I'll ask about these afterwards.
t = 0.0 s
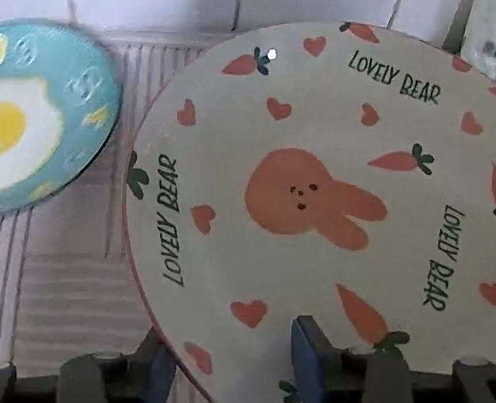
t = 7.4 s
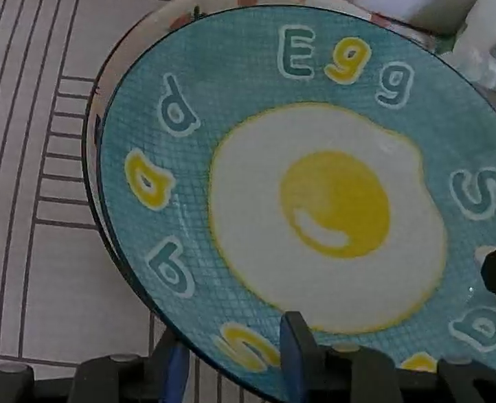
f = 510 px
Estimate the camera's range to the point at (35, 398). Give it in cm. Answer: 8.5
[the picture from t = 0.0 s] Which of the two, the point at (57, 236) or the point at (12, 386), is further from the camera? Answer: point at (57, 236)
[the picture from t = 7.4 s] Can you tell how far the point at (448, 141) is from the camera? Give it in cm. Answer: 22.7
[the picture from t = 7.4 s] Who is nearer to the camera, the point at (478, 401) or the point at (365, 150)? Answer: point at (478, 401)
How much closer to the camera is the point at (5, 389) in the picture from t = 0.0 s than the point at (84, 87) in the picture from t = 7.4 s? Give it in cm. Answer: 16.8
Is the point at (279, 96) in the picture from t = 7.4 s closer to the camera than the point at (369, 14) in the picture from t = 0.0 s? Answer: yes
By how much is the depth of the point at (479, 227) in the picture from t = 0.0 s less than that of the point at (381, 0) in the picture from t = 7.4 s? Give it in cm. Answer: 13.8
